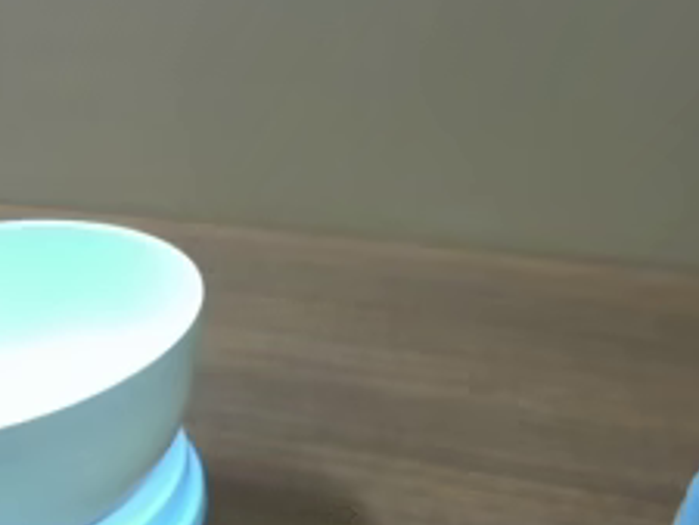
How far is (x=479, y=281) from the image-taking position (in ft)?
1.977

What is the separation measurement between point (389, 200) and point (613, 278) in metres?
0.153

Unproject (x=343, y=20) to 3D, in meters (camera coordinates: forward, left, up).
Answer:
(0.618, 0.003, 0.148)

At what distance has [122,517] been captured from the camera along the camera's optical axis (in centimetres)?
34.7

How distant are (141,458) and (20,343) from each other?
118 millimetres

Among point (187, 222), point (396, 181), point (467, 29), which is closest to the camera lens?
point (467, 29)

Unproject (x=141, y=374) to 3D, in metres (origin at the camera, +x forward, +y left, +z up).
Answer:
(0.315, 0.063, -0.034)

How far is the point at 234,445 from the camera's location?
460 millimetres

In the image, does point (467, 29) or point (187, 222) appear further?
point (187, 222)

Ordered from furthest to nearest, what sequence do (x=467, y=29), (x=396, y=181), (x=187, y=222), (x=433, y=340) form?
1. (x=187, y=222)
2. (x=396, y=181)
3. (x=467, y=29)
4. (x=433, y=340)

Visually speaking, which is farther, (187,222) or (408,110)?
(187,222)

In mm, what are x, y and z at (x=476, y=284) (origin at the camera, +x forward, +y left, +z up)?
(598, -77, -13)

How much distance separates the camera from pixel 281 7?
2.059 feet

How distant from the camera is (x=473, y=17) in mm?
591

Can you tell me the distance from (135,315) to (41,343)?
0.049 metres

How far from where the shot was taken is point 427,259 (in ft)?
2.080

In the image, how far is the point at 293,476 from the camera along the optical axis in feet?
1.428

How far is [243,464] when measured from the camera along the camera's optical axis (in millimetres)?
444

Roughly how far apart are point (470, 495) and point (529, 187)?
258 millimetres

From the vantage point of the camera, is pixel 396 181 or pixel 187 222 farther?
pixel 187 222

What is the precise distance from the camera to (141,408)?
323mm

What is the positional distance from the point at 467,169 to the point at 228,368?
20.8 cm

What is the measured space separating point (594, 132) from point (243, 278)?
0.229m
